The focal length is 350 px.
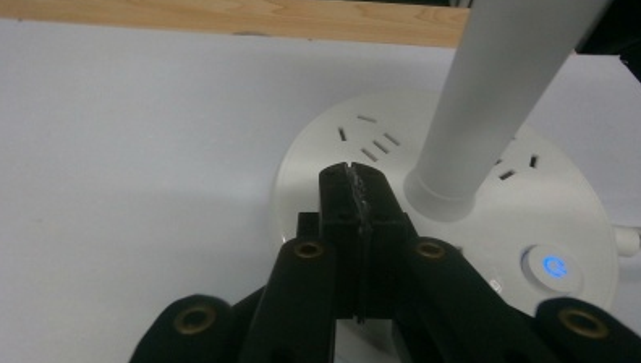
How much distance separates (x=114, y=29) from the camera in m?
0.236

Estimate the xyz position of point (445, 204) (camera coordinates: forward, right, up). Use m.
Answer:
(0.118, 0.042, -0.008)

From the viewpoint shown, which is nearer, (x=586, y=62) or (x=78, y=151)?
(x=78, y=151)

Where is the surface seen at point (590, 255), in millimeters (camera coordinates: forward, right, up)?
(115, 87, -24)

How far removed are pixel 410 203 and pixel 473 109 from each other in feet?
0.147

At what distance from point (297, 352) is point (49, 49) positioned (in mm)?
265

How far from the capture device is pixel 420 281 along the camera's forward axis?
0.063 metres

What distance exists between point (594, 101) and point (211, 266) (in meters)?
0.241

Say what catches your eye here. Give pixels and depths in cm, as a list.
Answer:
- white stem (496, 86): 8.2 cm

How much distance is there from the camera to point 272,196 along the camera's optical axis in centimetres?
12.8

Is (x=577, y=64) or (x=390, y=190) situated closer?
(x=390, y=190)

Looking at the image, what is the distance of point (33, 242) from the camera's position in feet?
0.461

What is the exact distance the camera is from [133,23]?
27.9 centimetres

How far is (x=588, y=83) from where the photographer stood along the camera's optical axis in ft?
0.747

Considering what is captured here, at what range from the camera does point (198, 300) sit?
0.196 feet

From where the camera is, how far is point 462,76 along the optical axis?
0.088 metres

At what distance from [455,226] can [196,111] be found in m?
0.145

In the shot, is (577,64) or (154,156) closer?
(154,156)
